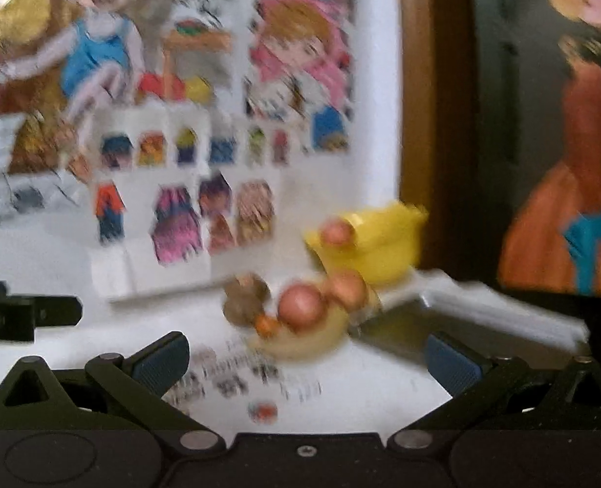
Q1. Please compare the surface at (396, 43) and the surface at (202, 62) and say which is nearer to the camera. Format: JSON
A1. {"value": "surface at (202, 62)"}

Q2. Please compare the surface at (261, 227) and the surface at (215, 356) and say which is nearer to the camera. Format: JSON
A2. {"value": "surface at (215, 356)"}

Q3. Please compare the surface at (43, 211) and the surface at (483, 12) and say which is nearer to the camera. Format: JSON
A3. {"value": "surface at (43, 211)"}

